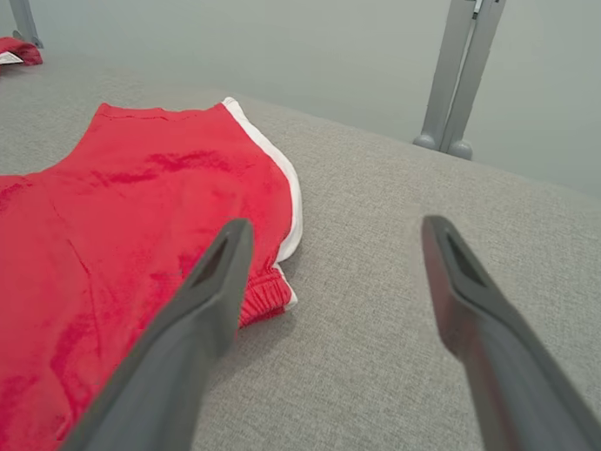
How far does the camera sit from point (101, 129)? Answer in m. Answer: 0.391 metres or so.
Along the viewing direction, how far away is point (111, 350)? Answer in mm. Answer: Close to 214 millimetres.
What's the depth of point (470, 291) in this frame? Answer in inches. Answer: It's 3.1 inches away.
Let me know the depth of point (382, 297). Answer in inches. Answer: Maybe 10.6 inches.
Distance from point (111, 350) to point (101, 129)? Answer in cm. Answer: About 24.7 centimetres, straight-line.
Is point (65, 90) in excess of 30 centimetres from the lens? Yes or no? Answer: Yes.
